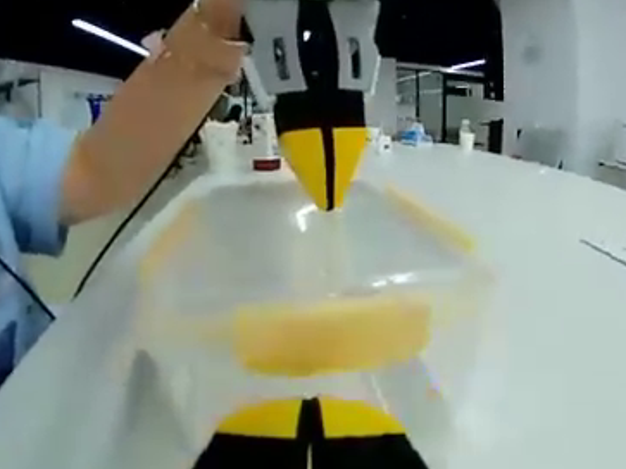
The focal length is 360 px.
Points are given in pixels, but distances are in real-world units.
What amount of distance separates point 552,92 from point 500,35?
1.183 m

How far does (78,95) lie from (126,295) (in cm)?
573.6

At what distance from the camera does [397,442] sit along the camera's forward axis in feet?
0.254

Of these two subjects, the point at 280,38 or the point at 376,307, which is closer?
the point at 376,307

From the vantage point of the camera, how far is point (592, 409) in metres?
0.132

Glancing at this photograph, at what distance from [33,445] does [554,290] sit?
37.5 centimetres

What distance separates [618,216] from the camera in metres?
0.492

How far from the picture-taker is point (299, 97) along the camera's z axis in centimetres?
18.0

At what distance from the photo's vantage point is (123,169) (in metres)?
0.336

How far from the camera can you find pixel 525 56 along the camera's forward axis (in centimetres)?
264.9

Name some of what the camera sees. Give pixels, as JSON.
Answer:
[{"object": "box", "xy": [323, 252]}]

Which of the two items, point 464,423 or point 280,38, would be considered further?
point 280,38

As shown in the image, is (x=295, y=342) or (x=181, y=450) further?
(x=181, y=450)

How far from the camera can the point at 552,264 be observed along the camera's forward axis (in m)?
0.313

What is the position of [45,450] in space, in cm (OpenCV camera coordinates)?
(-12.5, 10.1, 11.2)

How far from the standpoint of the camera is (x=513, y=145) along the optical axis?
3077mm

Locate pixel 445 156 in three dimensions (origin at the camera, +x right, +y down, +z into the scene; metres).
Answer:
(0.495, -0.293, 1.274)

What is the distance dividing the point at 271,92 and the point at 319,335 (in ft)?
0.421
